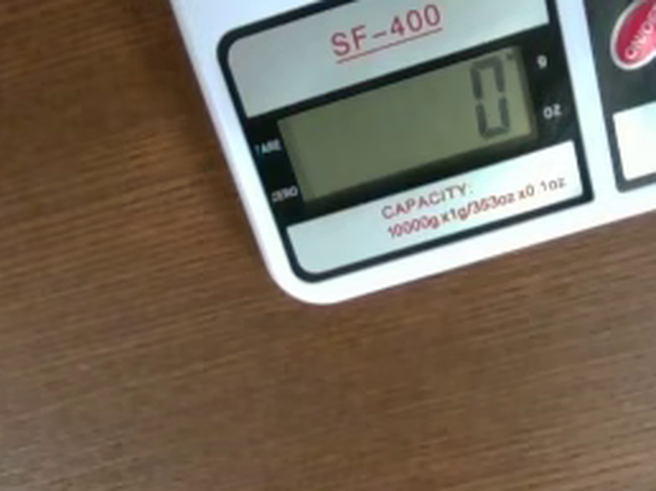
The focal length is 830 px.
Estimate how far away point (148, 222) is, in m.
0.200
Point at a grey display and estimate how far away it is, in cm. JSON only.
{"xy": [453, 113], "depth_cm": 17.4}
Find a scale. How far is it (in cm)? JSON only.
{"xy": [504, 64], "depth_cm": 17.0}
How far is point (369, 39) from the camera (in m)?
0.167
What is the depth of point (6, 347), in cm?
20.9
